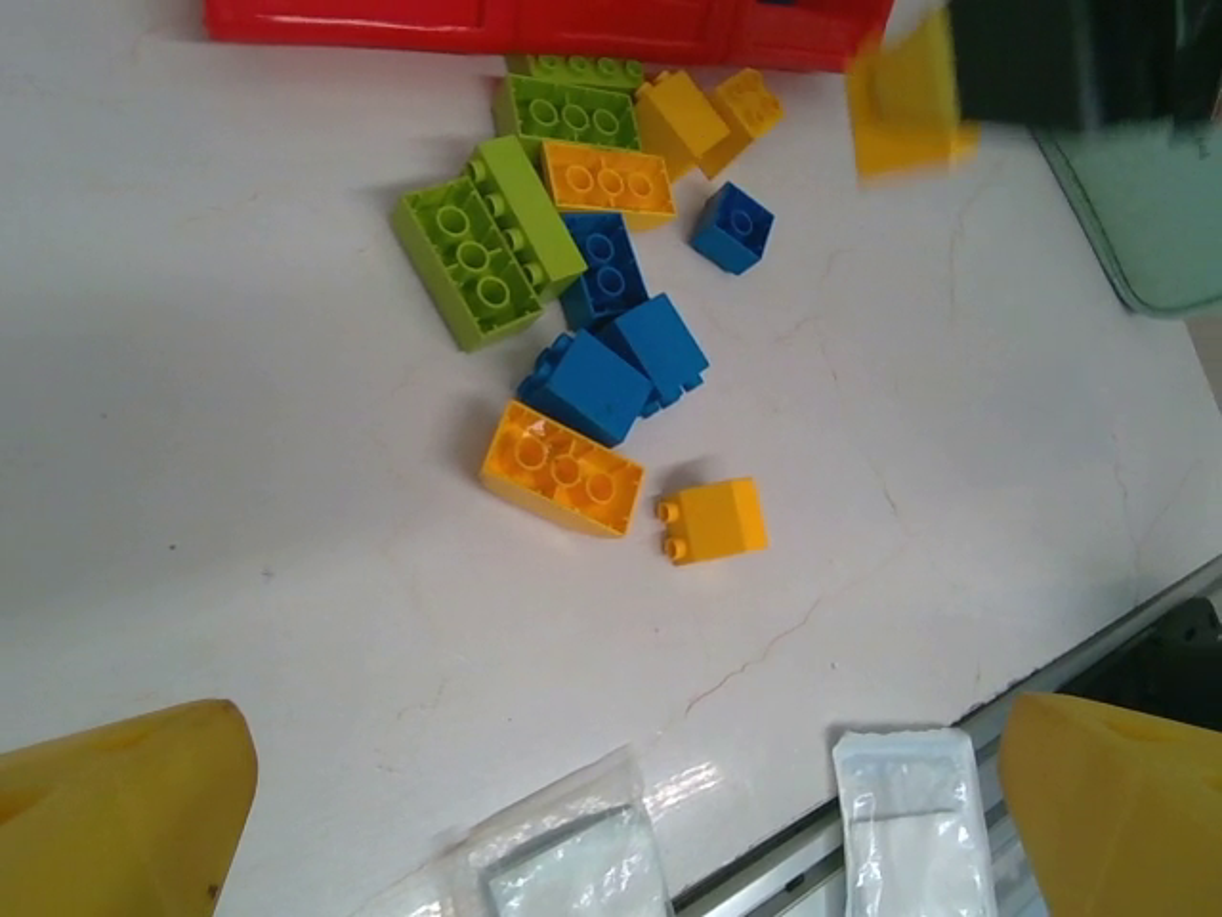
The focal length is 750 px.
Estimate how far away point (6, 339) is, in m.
0.233
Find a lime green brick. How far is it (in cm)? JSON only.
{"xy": [451, 239], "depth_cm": 29.6}
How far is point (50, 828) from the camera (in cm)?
6.4
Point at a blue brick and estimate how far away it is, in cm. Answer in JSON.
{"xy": [732, 230], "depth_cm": 36.8}
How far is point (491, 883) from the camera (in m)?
0.258
